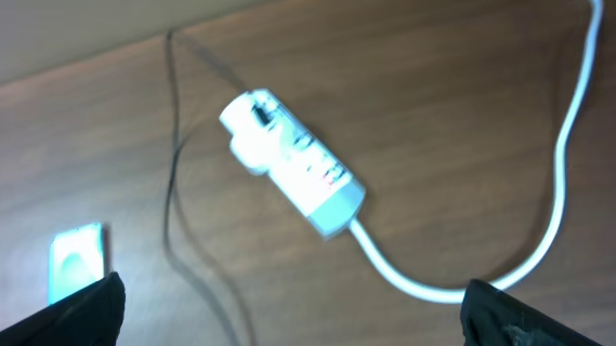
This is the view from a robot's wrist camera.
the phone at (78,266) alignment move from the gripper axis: 25.6 centimetres to the left; 20.8 centimetres down.
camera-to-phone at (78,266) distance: 41.3 centimetres.
